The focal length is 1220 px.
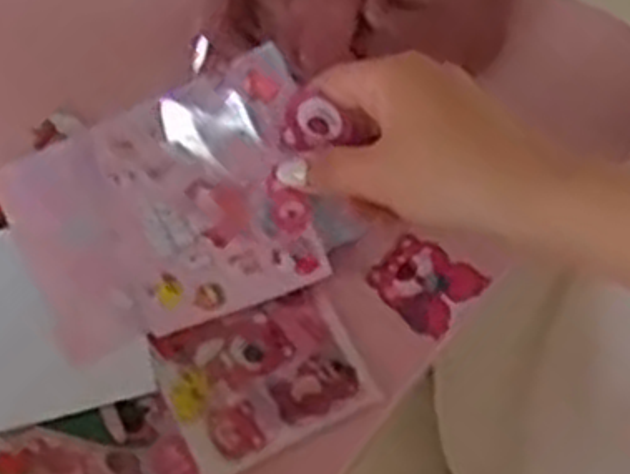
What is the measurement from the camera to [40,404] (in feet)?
1.664

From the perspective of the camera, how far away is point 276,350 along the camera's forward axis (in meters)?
0.515

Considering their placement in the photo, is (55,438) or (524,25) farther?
(524,25)

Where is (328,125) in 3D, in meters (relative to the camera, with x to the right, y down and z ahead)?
(0.006, -0.046, 0.498)

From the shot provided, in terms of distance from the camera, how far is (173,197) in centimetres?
53.9

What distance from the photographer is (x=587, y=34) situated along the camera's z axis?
1.858 feet

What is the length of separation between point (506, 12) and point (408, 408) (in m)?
0.269

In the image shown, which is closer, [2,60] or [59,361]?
[59,361]

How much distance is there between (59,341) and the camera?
20.49 inches

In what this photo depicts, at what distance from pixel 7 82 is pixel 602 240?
0.295m

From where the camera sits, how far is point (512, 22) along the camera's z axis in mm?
566

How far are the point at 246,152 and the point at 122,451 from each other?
0.133m

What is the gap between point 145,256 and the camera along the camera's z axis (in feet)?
1.744

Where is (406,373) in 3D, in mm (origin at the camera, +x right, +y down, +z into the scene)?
(38, 57, 509)

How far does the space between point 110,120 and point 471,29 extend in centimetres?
16.8

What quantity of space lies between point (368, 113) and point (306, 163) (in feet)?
0.119

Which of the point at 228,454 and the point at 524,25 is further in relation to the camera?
the point at 524,25

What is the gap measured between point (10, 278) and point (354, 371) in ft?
0.504

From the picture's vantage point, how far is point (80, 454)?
496 millimetres

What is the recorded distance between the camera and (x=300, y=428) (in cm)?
50.0

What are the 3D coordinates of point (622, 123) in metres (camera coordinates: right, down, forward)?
(0.141, -0.052, 0.551)
